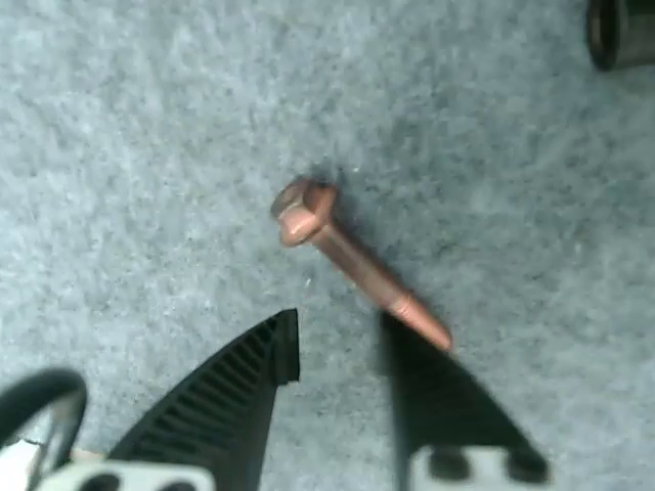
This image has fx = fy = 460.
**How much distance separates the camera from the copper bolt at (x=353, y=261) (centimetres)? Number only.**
13.1

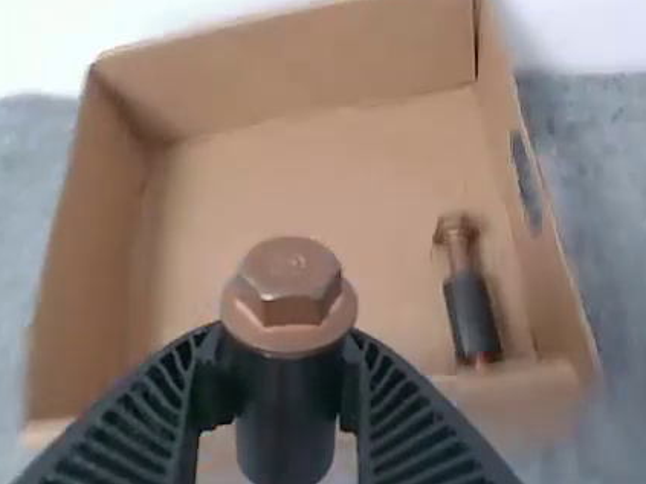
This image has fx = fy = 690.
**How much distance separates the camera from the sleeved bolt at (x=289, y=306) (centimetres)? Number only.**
10.9

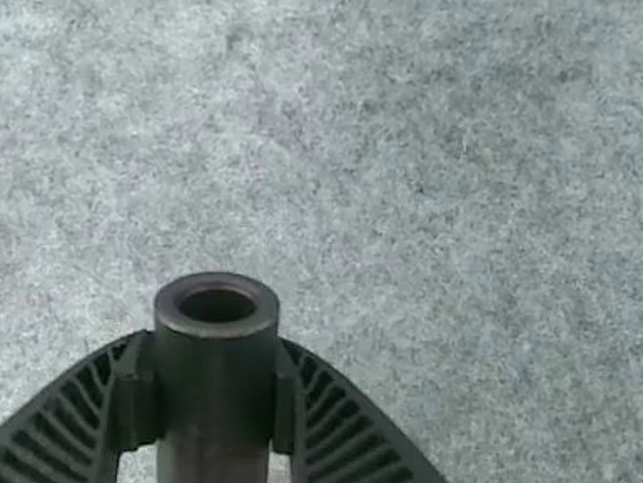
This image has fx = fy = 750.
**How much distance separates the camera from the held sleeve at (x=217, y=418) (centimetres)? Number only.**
12.0

